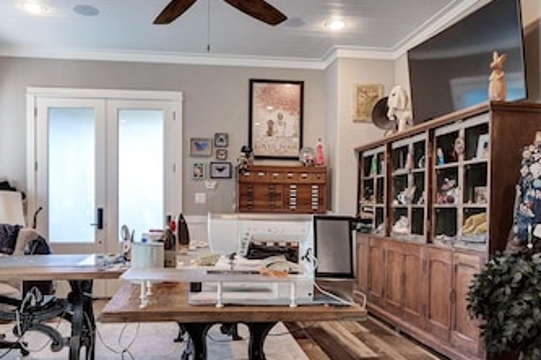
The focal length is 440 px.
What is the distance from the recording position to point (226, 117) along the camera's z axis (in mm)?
5522

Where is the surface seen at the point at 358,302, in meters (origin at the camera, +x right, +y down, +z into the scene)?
(0.34, 0.49, 1.72)

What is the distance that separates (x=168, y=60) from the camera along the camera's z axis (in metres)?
5.42

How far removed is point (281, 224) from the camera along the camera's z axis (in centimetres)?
187

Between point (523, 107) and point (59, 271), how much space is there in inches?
120

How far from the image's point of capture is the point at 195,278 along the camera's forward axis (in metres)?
1.56

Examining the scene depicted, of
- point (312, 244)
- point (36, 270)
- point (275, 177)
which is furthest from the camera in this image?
point (275, 177)

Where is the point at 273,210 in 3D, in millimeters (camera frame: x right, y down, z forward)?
(21, 371, 5201)

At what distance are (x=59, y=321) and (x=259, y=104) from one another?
337cm

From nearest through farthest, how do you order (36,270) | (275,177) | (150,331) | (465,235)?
1. (36,270)
2. (465,235)
3. (150,331)
4. (275,177)

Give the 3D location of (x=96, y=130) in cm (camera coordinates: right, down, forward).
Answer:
(-213, -59, 524)

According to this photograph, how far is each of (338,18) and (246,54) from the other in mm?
1381

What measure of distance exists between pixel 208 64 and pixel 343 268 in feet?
9.74

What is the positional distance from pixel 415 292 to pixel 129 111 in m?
3.82

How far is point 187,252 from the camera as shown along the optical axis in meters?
2.50

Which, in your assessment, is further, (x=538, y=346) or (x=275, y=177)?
(x=275, y=177)

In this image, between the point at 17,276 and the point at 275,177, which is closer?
the point at 17,276

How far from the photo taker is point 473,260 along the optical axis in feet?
10.1

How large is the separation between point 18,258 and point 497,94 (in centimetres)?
336

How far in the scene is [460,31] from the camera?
3.70 m

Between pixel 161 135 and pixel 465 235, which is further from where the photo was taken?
pixel 161 135

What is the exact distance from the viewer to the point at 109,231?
17.2ft

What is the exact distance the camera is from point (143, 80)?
5.38 m
